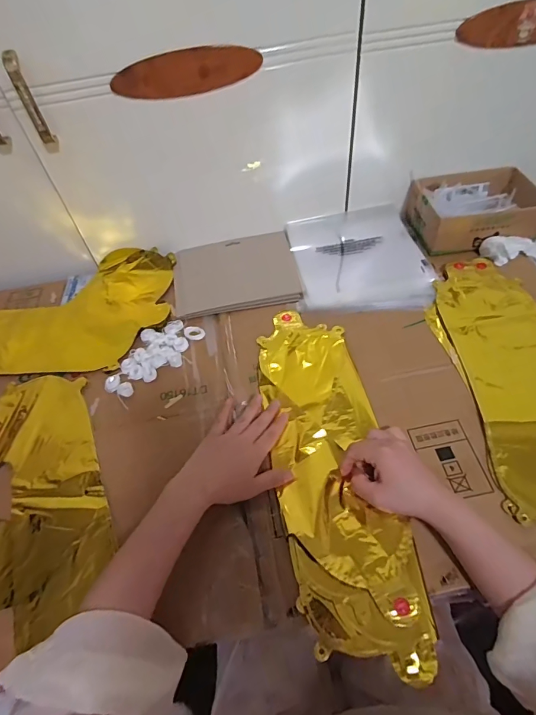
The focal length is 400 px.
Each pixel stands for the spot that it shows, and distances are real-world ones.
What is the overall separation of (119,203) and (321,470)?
0.519m

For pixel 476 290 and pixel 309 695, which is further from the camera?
pixel 476 290

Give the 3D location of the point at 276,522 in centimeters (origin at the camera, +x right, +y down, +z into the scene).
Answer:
(1.0, 18.3, 44.6)

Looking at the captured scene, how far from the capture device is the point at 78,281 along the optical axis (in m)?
0.727

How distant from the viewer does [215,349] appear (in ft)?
1.947

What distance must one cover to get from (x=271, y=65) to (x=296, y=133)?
9.8cm

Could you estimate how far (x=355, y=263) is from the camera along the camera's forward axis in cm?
84.1

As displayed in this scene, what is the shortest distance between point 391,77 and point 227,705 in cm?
85.9

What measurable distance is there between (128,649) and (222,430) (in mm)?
232

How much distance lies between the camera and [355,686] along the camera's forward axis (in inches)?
19.44

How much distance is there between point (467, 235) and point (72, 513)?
0.702 metres

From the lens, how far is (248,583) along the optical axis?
16.39 inches

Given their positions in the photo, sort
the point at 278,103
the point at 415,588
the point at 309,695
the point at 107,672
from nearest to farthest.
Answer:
the point at 107,672, the point at 415,588, the point at 309,695, the point at 278,103

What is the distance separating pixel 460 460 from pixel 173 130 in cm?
61.3

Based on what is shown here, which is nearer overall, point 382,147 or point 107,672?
point 107,672

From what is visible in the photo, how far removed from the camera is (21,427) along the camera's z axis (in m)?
0.536

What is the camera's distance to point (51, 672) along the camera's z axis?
0.933 ft

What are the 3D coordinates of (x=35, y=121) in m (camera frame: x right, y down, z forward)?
(-0.301, -0.304, 0.519)

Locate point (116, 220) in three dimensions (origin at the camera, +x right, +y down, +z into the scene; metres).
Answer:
(-0.251, -0.227, 0.666)

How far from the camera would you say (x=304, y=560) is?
0.418 m

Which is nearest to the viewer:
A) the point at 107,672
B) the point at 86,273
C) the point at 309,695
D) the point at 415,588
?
the point at 107,672

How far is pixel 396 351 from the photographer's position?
2.105 ft

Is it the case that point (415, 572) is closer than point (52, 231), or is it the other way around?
point (415, 572)
